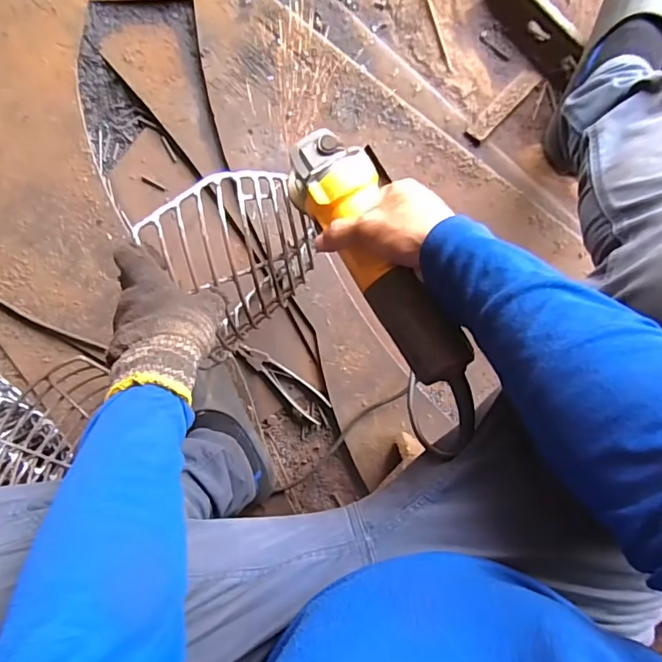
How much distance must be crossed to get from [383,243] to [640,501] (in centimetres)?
24.8

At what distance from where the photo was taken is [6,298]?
2.348 ft

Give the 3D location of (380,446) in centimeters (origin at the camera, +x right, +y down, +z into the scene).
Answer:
(6.9, 17.2, 72.1)

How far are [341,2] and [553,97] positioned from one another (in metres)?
0.314

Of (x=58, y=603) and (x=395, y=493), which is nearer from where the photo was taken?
(x=58, y=603)

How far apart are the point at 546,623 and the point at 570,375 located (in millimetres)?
143

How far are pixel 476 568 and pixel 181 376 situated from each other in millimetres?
263

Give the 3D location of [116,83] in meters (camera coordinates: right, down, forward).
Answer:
(-0.307, -0.345, 0.721)

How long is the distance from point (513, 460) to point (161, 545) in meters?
0.260

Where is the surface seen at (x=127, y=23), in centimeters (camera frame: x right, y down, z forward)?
(-28.3, -41.6, 70.8)

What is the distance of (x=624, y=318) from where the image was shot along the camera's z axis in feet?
1.099

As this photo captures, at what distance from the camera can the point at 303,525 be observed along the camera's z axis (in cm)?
43.6

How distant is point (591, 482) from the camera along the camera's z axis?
30.8cm

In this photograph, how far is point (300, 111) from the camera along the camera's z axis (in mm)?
706

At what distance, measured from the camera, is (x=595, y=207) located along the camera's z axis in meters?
0.500

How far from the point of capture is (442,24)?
0.730 meters

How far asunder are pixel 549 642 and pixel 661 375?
160mm

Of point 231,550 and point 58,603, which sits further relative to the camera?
point 231,550

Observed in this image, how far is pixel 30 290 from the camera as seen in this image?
0.724m

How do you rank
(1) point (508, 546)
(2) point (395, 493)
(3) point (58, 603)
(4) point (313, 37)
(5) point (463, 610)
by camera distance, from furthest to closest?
1. (4) point (313, 37)
2. (2) point (395, 493)
3. (1) point (508, 546)
4. (5) point (463, 610)
5. (3) point (58, 603)

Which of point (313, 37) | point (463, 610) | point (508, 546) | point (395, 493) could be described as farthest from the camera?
point (313, 37)

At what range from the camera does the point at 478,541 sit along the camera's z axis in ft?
1.237

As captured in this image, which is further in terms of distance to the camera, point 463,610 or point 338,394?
point 338,394
